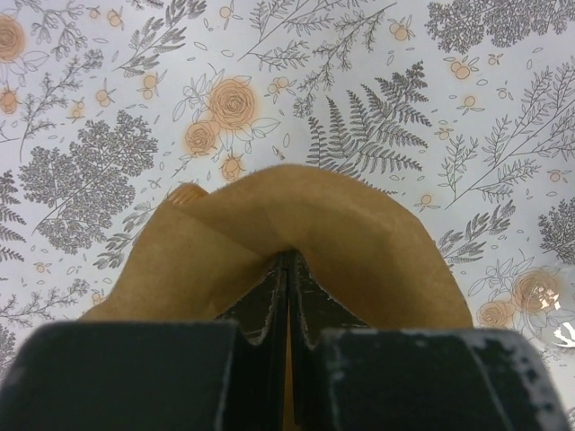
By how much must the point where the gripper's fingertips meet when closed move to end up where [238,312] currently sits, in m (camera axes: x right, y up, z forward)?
(-0.011, -0.004, -0.064)

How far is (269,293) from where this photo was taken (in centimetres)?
10.0

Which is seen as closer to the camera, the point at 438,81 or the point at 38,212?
the point at 438,81

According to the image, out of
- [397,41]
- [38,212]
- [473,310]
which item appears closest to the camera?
[397,41]

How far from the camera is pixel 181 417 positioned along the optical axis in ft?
0.095

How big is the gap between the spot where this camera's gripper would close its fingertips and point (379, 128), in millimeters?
195

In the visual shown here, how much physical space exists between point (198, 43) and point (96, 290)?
0.831 ft

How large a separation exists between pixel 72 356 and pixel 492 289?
347mm

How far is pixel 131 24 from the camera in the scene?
30.7 cm

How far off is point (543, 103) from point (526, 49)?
0.149 feet

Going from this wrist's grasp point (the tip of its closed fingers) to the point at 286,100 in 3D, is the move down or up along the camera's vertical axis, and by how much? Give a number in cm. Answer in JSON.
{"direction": "up", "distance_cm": 12.0}

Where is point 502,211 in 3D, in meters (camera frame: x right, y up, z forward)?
(0.181, 0.004, 0.302)

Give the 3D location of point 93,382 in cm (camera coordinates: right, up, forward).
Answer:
(-1.7, -1.5, 3.0)

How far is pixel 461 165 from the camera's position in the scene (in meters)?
0.299

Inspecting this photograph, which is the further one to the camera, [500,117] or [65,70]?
[65,70]

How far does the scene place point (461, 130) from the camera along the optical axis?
11.63 inches

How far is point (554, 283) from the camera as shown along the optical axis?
306mm

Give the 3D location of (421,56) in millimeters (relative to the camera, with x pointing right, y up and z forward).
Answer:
(107, 133, 290)

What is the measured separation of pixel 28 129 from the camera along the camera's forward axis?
1.078 ft

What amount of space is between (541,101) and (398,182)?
5.20 inches

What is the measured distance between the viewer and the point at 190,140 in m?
0.317

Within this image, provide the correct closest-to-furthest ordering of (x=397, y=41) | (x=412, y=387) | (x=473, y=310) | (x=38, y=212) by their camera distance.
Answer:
(x=412, y=387) < (x=397, y=41) < (x=473, y=310) < (x=38, y=212)

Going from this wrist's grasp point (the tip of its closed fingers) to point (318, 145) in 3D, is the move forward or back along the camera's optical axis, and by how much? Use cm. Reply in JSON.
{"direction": "forward", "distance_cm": 15.8}

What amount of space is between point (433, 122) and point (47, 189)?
0.361m

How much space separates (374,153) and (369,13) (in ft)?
0.380

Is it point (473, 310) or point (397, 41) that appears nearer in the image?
point (397, 41)

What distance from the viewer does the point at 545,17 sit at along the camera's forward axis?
278 mm
